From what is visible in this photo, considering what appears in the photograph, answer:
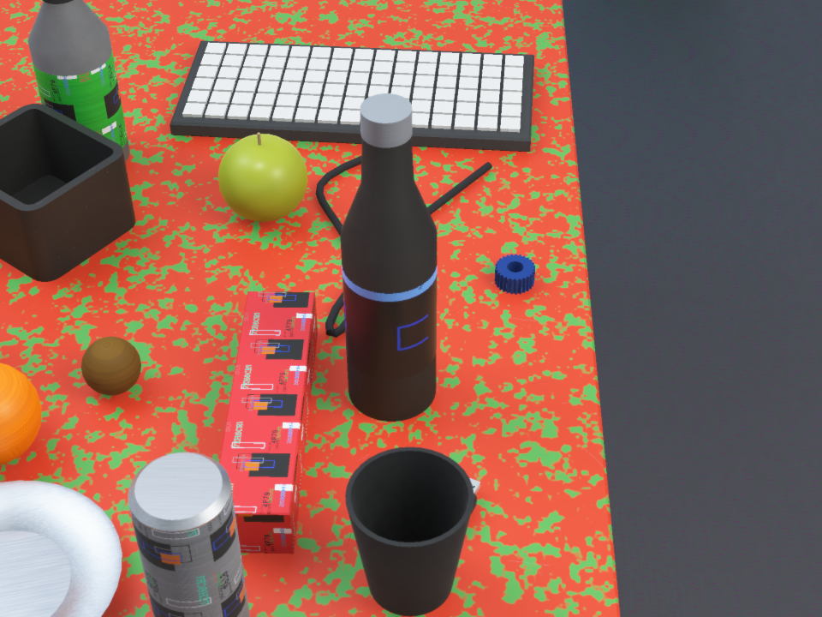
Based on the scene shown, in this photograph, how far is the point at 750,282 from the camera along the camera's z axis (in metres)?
2.146

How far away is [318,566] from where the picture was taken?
0.847 meters

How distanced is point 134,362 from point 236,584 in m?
0.228

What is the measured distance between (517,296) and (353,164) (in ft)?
0.657

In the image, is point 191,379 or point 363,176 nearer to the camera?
point 363,176

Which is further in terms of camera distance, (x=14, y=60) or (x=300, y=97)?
(x=14, y=60)

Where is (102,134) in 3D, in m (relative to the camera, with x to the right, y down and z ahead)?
(-0.246, -0.139, 1.111)

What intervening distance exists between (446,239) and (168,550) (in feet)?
1.402

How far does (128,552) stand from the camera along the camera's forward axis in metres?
0.856

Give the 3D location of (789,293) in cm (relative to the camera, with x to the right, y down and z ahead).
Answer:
(57.6, -2.3, 212.7)

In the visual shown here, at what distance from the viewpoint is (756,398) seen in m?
1.965

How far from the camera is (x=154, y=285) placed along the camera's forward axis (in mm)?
1036

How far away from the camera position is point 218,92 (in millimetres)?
1192

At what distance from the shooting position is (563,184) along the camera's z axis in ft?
3.683

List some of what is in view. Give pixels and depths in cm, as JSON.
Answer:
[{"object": "keyboard", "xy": [337, 87], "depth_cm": 119.6}, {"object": "cup", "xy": [409, 512], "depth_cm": 83.6}]

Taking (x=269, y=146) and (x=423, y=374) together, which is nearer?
(x=423, y=374)

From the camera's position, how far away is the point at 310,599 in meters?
0.829

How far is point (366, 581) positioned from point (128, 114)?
0.534m
